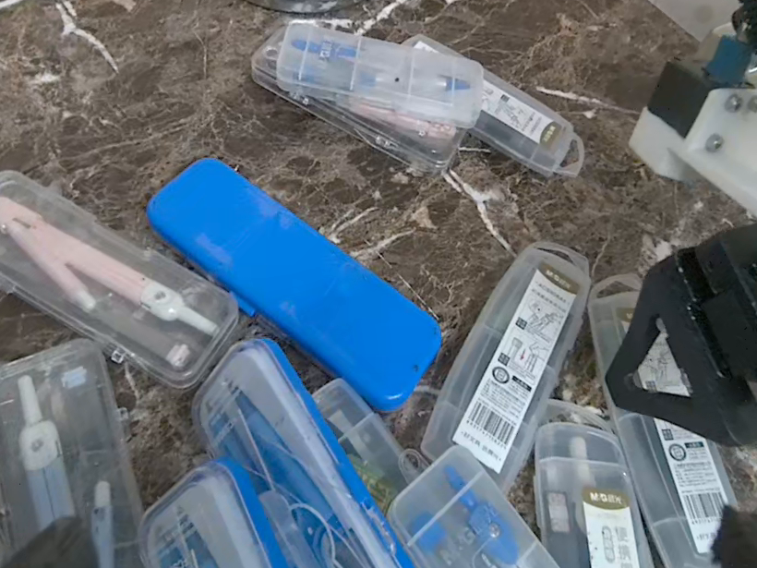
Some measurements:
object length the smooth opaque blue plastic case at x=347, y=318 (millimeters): 156
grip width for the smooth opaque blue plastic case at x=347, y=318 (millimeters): 48
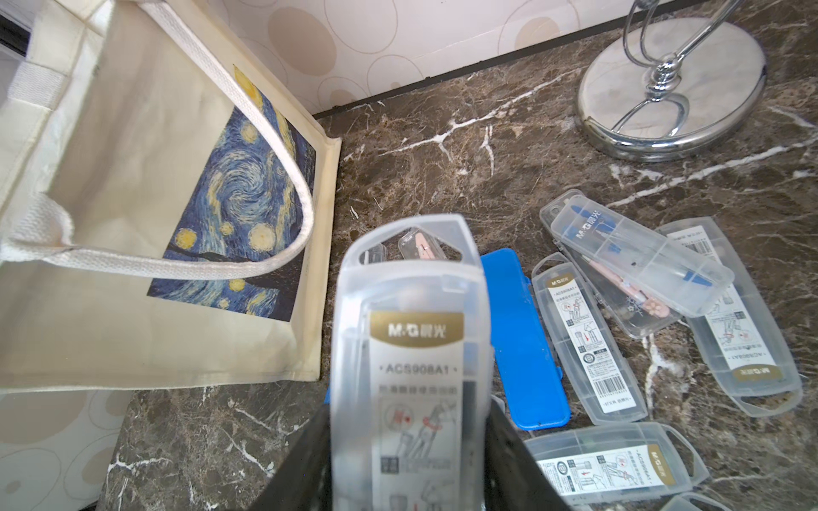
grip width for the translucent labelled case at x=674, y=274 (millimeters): 44
